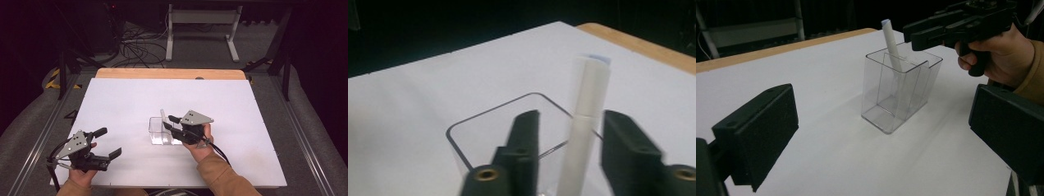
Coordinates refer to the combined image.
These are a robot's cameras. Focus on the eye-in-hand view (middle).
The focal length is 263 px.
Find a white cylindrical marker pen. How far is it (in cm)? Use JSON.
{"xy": [582, 152], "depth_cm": 11.2}
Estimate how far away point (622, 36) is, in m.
0.559
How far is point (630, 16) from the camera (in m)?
1.497
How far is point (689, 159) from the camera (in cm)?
25.2
